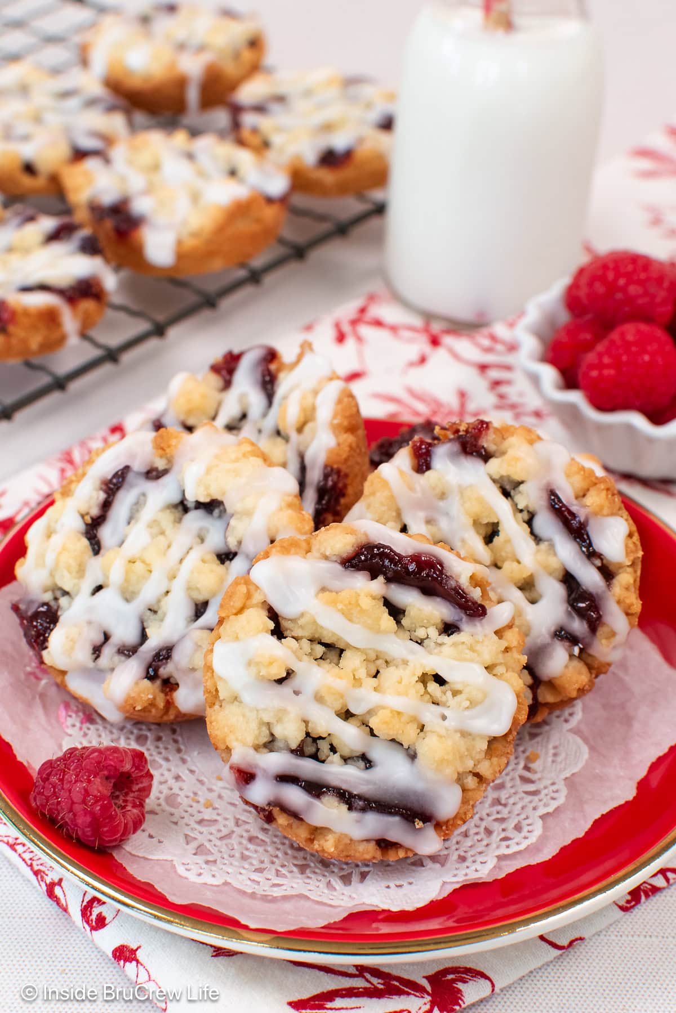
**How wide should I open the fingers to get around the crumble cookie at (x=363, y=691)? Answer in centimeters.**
around 6.8cm

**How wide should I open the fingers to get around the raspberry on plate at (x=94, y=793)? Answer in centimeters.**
around 2.0cm

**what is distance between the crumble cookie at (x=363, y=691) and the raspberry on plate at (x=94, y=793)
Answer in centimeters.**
around 5.7cm

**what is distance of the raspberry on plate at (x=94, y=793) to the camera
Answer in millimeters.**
around 331mm

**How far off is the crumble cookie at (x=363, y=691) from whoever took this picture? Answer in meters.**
around 0.333m

